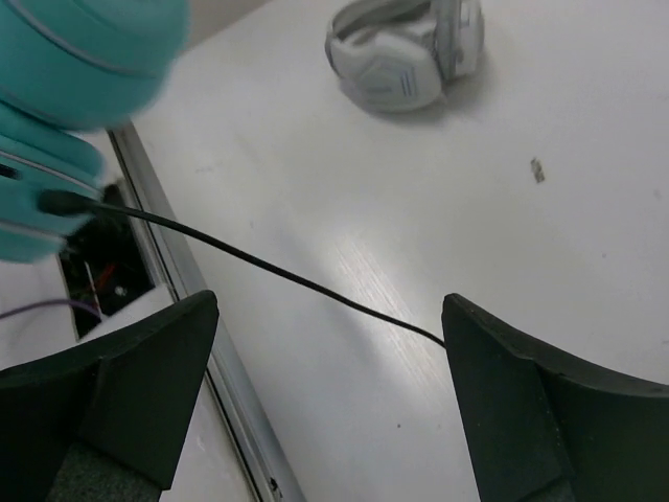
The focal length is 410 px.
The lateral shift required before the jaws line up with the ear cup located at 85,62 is 7.5 cm left.
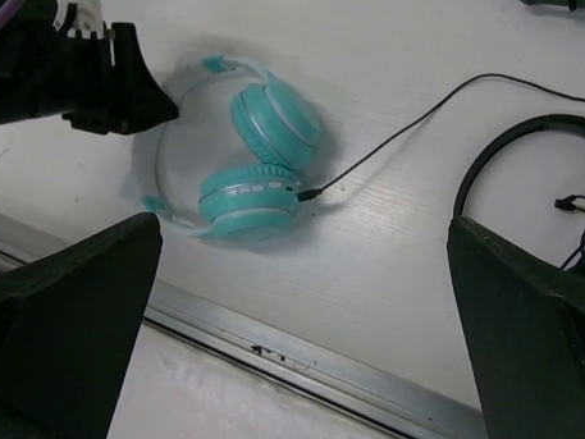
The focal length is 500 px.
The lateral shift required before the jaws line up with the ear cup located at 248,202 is 5.4 cm left.
